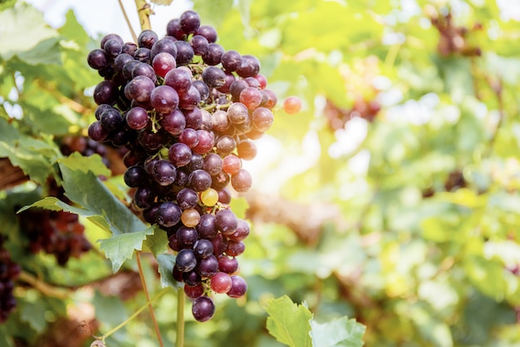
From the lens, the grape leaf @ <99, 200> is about 57 cm away.
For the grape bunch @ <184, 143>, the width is 13 cm.
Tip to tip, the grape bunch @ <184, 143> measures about 19 cm.
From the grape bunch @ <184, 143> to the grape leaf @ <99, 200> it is 10 cm.
